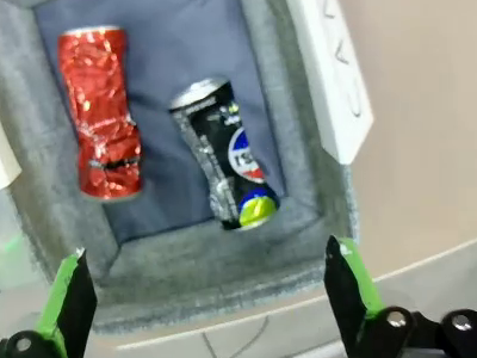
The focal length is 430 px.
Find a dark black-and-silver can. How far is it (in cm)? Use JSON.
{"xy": [205, 112], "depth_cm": 30.3}
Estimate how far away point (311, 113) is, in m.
0.297
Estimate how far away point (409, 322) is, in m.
0.091
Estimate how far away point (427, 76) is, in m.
0.353
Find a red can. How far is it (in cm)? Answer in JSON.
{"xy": [91, 53], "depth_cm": 27.4}
